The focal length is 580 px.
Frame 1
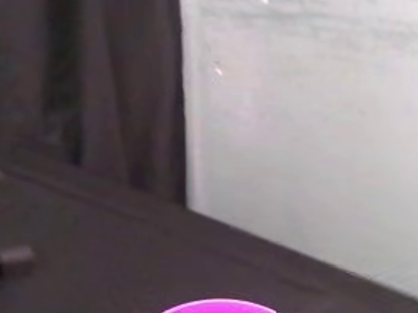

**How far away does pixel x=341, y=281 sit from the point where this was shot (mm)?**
472 mm

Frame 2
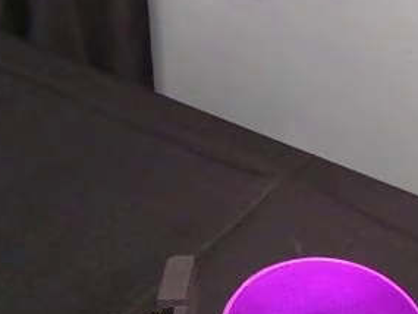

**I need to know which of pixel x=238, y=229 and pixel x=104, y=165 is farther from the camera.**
Pixel x=104, y=165

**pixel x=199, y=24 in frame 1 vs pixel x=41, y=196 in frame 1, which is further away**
Pixel x=199, y=24 in frame 1

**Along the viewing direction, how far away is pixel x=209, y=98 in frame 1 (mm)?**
930 mm

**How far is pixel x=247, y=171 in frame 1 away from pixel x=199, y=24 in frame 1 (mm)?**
240 mm

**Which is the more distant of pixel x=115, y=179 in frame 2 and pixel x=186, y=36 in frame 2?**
Pixel x=186, y=36 in frame 2

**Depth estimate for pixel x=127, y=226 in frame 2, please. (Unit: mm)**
383 mm

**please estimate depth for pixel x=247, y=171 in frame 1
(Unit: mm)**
919 mm

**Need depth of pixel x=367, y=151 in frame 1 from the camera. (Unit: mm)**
769 mm

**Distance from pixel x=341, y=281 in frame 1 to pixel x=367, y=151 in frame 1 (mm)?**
332 mm

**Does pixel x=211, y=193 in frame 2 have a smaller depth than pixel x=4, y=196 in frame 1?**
Yes

